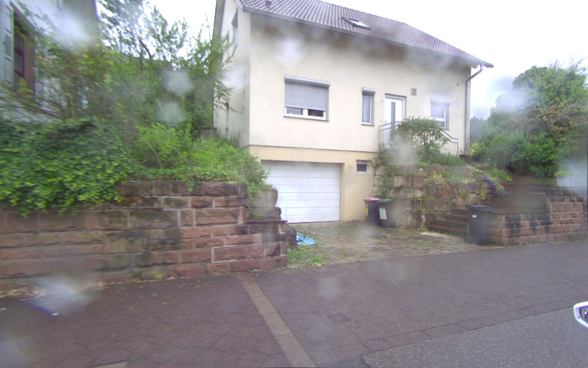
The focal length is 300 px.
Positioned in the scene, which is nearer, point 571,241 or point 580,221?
point 571,241

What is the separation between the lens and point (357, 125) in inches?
450

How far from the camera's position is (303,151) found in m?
10.7

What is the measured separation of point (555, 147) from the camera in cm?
1083

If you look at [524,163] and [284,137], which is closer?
[284,137]

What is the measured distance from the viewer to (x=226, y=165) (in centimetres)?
598

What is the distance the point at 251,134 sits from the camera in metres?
9.85

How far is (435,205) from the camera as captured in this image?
9.61 meters

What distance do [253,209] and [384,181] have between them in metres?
6.76

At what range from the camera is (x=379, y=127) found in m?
11.8

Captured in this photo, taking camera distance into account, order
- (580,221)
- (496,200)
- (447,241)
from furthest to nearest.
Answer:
(496,200) > (580,221) > (447,241)

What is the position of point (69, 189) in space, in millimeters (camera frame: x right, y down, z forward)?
(-2942, 40, 3905)

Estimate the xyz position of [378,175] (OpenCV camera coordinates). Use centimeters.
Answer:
(313, -39, 1148)

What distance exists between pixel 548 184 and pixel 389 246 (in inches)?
252

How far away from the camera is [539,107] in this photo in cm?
1240

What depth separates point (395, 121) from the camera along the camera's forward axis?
12.3 meters

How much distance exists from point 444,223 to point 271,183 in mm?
5668

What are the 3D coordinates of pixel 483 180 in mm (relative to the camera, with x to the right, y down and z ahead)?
(6522, -186, 10507)

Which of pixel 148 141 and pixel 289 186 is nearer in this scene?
pixel 148 141

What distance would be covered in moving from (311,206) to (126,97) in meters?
7.71

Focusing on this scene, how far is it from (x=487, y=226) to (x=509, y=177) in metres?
5.85

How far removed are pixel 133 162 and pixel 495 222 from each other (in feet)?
26.5

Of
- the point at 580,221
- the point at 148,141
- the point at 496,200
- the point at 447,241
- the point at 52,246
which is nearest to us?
the point at 52,246
